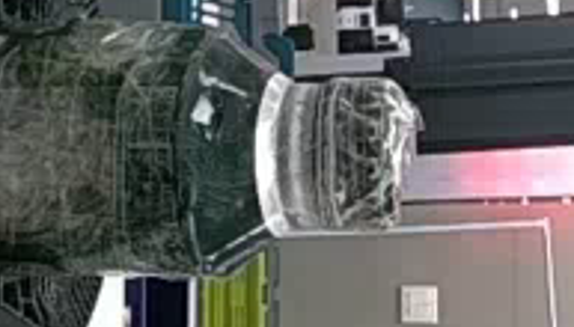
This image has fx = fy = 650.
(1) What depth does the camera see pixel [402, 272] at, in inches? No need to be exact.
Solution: about 87 inches
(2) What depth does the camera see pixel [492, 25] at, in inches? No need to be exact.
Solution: about 63 inches
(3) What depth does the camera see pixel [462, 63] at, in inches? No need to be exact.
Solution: about 60 inches
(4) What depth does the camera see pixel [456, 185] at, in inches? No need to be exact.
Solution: about 89 inches
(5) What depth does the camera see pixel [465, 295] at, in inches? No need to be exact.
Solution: about 85 inches
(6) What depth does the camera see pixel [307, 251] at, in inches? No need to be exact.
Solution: about 91 inches
